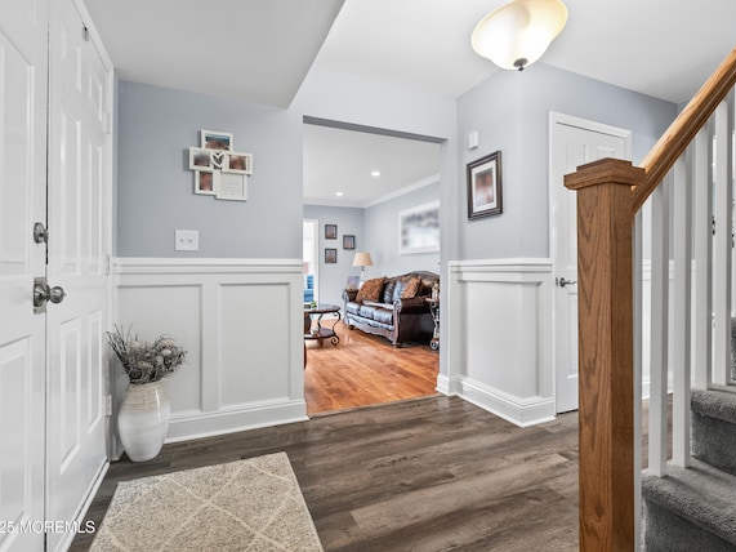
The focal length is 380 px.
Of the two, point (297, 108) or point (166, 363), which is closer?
point (166, 363)

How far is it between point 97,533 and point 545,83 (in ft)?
11.3

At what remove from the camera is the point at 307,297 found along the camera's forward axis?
332 inches

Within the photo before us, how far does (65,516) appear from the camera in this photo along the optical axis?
1435mm

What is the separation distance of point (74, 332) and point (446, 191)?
261cm

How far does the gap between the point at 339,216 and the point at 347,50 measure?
5.98 meters

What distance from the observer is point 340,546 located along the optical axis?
1409 mm

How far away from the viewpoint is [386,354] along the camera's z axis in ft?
15.3

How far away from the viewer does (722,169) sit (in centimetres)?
113

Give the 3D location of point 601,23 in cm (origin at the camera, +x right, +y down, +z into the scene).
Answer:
(137, -148, 221)

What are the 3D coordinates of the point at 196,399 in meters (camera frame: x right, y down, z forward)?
(-1.04, 0.75, 2.39)

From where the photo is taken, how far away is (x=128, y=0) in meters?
1.55

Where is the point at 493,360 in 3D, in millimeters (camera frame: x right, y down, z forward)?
(922, 622, 2801)

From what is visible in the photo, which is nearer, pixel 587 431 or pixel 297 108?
pixel 587 431

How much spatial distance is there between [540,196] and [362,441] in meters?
2.00

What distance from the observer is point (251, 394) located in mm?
2504

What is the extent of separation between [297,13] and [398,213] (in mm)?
5685

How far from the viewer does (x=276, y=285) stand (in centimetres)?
257

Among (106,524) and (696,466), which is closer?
(696,466)

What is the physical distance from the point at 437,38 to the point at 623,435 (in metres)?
2.35

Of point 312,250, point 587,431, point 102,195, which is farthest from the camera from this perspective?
point 312,250

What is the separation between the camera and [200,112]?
2397 millimetres

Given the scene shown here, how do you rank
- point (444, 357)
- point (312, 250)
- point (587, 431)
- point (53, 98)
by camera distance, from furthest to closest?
point (312, 250) > point (444, 357) > point (53, 98) > point (587, 431)
